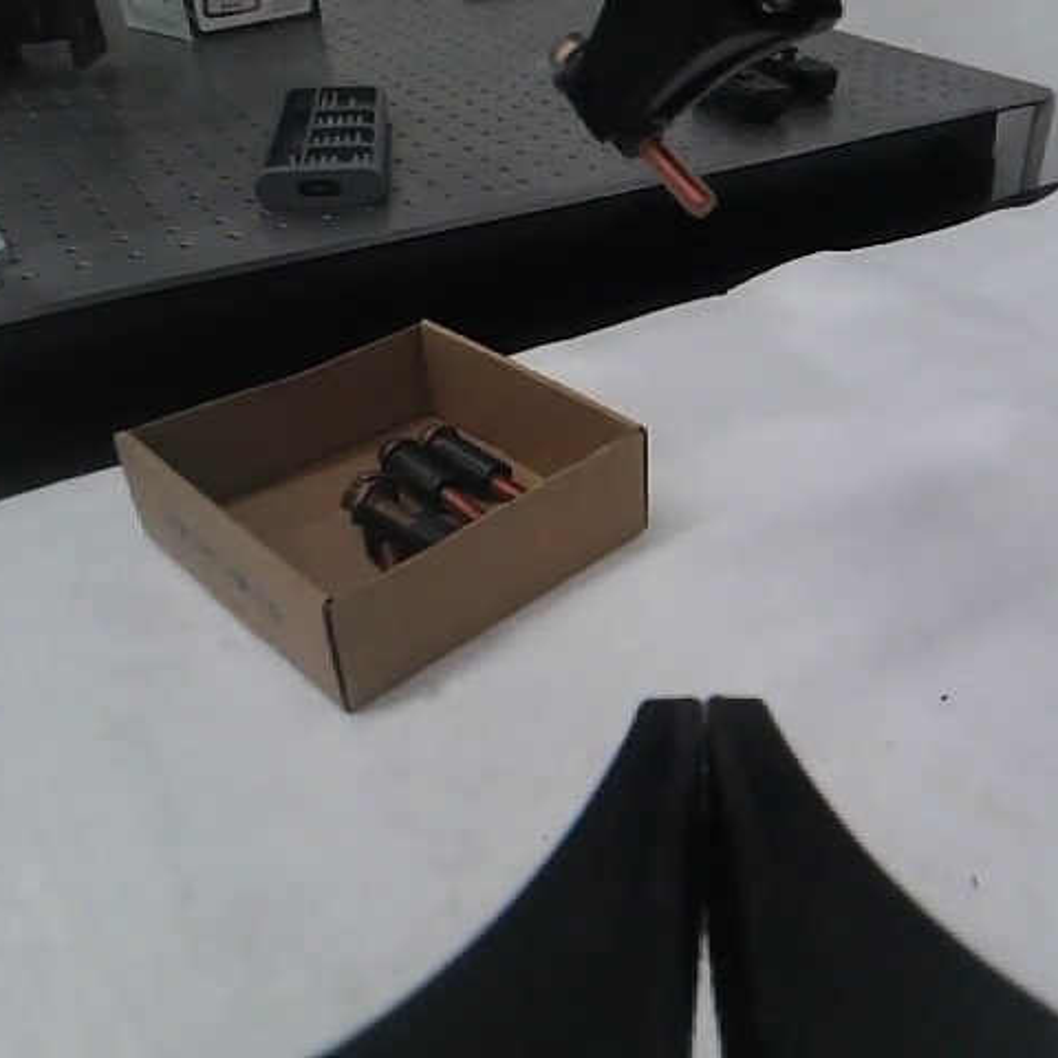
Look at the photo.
To fit around the cardboard box at [239, 479], the fingers should spread 17.1 centimeters.
The cardboard box at [239, 479] has a depth from the camera of 46.5 centimeters.
